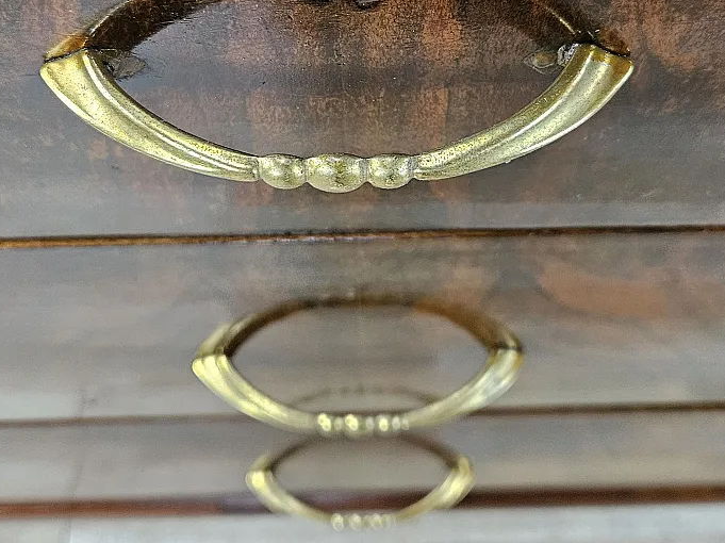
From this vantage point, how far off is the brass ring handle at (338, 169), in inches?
Approximately 10.4 inches.
